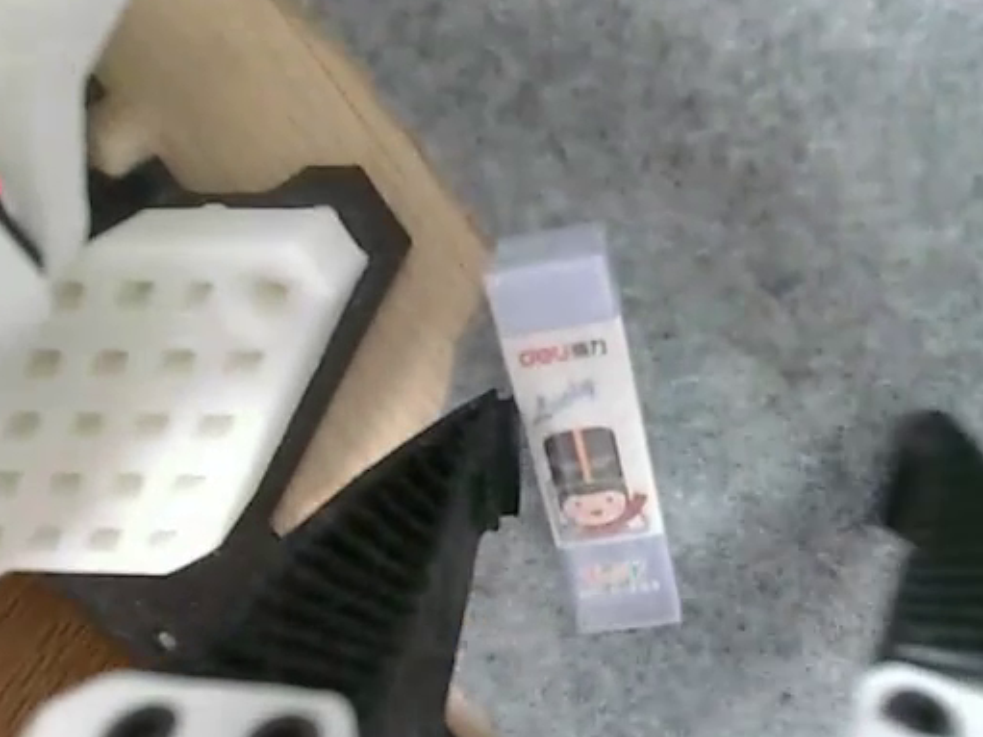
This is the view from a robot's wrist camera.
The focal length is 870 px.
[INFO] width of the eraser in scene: 17 millimetres.
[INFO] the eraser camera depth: 118 millimetres.
